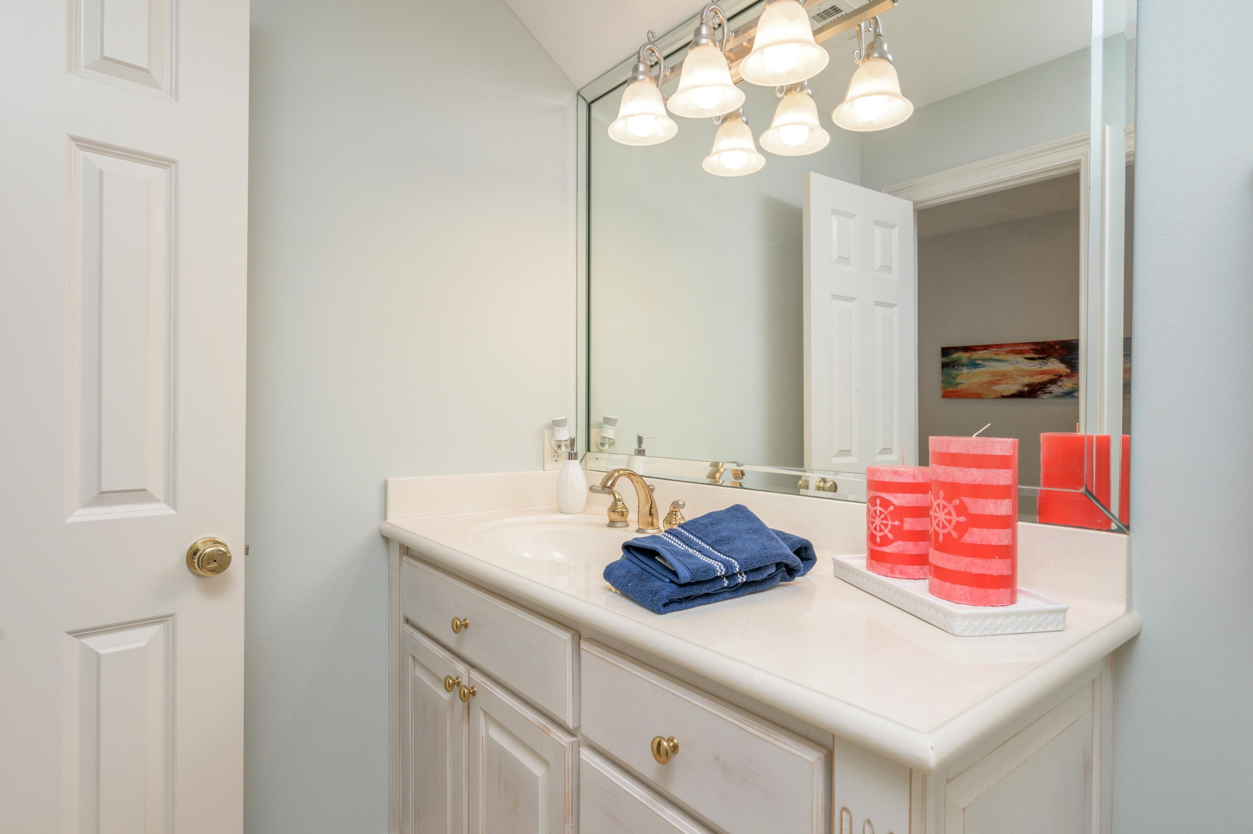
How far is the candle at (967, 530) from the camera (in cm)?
81.8
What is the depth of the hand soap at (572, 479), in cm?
164.2
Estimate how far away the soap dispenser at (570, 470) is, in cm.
164.2
